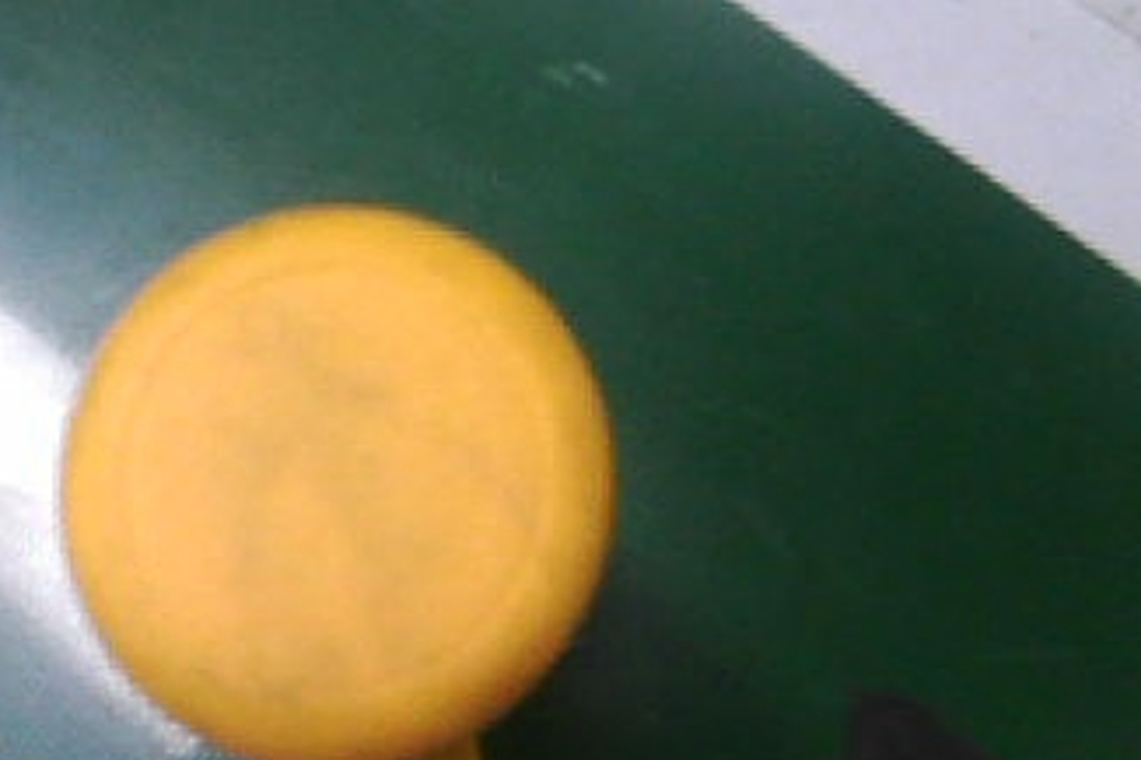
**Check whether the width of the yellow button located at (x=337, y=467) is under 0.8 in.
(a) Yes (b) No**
(b) No

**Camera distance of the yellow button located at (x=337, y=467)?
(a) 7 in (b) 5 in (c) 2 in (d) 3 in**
(b) 5 in

